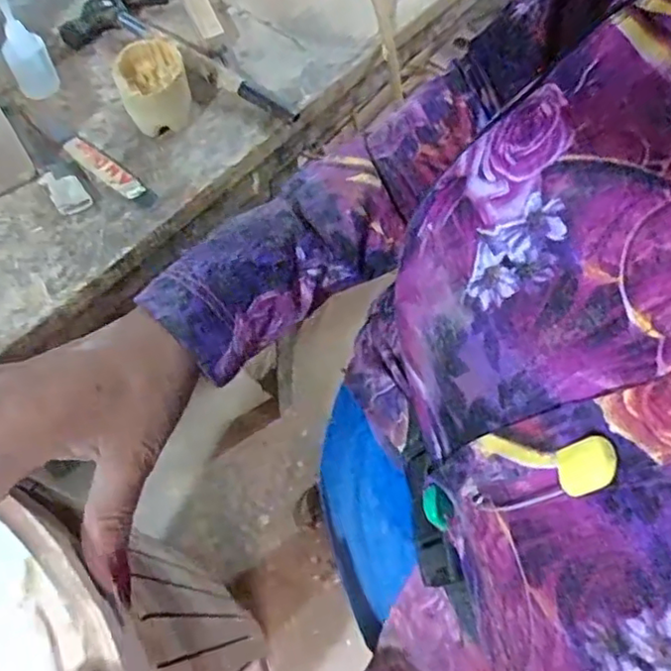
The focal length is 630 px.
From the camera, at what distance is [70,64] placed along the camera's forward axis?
550 millimetres

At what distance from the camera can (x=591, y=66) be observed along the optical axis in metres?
0.183

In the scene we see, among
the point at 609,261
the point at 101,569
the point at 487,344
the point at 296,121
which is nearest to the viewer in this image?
the point at 609,261

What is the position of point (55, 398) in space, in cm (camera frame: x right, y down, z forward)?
(-11.7, 2.6, 25.7)

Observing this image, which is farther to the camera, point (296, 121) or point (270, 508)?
point (270, 508)

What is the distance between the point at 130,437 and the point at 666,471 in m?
0.203

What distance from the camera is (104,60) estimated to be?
0.549m

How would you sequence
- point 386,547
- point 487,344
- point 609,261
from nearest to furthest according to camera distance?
1. point 609,261
2. point 487,344
3. point 386,547

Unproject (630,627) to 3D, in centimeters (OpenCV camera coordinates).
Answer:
(6.7, 6.6, 15.1)

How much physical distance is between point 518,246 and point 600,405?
0.165ft

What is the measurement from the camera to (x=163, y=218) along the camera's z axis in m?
0.476

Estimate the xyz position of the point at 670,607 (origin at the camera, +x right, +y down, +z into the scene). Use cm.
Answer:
(7.3, 5.9, 14.5)

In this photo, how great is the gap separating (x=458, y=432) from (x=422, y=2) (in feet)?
1.669

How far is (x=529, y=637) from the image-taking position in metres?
0.176

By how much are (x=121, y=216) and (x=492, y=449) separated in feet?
1.232

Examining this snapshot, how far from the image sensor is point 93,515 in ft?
0.849

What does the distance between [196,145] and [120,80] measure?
0.076 metres

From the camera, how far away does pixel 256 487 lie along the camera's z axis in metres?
1.182

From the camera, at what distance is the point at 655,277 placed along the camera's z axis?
6.13 inches

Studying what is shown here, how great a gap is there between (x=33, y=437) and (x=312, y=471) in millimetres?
984

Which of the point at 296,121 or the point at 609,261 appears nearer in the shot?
the point at 609,261

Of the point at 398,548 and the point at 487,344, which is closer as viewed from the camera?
the point at 487,344

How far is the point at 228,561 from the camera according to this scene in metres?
1.115
